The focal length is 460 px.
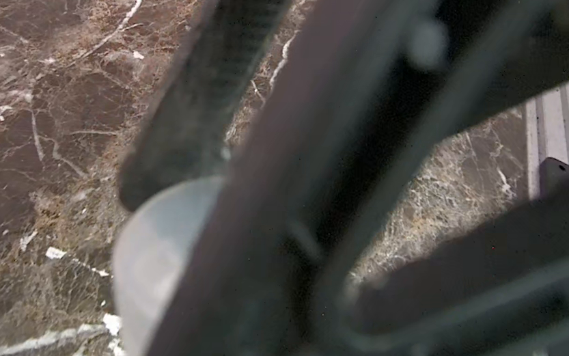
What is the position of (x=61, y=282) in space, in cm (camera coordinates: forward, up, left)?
(27.4, -5.7, 13.4)

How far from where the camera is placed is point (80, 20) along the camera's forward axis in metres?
0.400

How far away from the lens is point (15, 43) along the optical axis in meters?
0.361

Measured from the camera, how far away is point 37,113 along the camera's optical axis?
1.089 feet

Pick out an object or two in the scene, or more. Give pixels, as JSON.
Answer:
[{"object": "small white stick", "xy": [156, 310]}]

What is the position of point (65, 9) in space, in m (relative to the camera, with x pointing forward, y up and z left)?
(0.403, 0.151, 0.211)

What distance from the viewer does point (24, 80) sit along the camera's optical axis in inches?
13.57

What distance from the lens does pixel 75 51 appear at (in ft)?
1.237

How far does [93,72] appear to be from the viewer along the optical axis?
1.215ft

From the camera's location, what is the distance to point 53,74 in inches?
14.01

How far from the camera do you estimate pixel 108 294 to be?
280 mm
